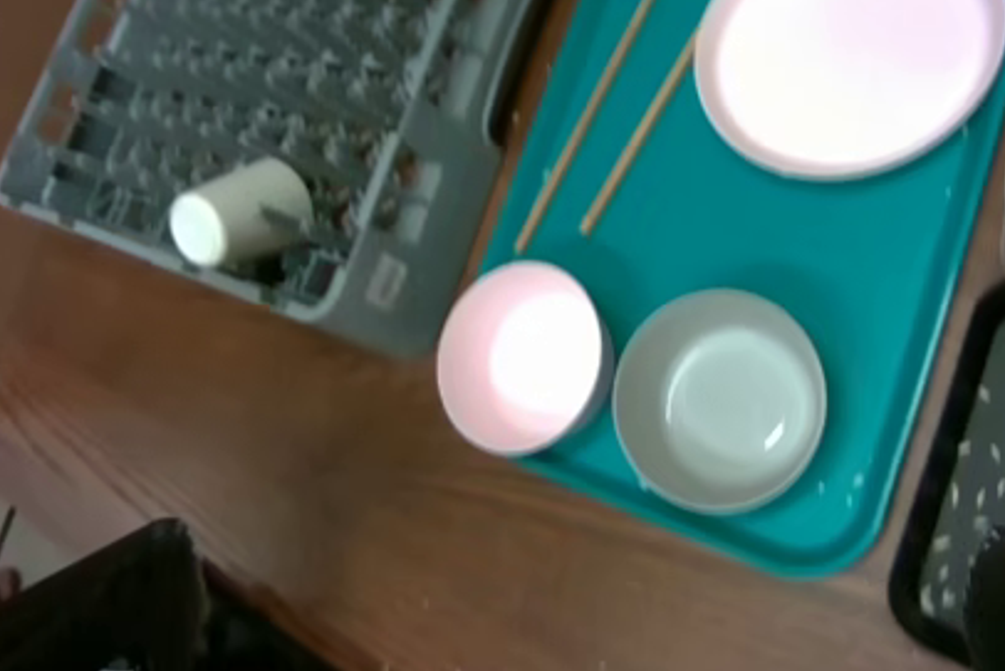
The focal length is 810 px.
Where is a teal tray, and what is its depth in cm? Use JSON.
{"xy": [842, 248], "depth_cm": 47.7}
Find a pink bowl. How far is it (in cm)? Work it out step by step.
Position in the image: (523, 345)
Edges: (484, 276), (554, 438)
Apparent size = √((554 - 484)² + (438 - 276)²) = 176 px
Physical size ≈ 11.4 cm
Distance from the camera = focal length · physical size / apparent size = 810 · 11.4 / 176 = 52.5 cm
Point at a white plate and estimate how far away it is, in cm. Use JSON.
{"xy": [852, 35], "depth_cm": 50.4}
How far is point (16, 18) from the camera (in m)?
0.805
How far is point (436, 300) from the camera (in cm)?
58.9
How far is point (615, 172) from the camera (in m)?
0.559
